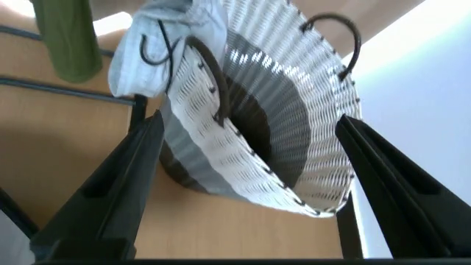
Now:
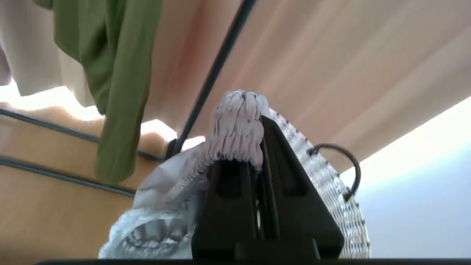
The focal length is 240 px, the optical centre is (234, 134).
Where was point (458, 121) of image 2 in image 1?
out of view
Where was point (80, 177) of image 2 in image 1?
[46, 83]
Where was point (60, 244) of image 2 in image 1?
[46, 153]
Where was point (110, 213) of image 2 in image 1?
[91, 119]
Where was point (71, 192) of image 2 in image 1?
[40, 101]
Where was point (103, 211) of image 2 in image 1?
[83, 118]
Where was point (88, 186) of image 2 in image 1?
[59, 93]
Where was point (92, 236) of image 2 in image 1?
[78, 142]
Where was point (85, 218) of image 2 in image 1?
[65, 126]
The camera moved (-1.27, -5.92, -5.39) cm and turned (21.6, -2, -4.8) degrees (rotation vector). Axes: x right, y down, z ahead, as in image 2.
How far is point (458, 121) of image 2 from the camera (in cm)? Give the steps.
Same point in image 1: out of view, so can't triangulate
Depth ≈ 75.0 cm
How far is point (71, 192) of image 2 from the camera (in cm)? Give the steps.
Same point in image 1: (40, 101)
Lens distortion: small
Without the rotation = (40, 101) rotated by (-21.6, 2, 4.8) degrees = (52, 177)
Parallax in x = 52 - 71 = -19 px
Pixels from centre = 52 - 234 = -182 px
Depth = (focal length * move right - pixels from centre * move ahead) / parallax = (240 * (-1.27) - (-182) * (-5.39)) / (-19) = (-304.8 - 980.98) / (-19) = -1285.78 / (-19) = 67.7 cm
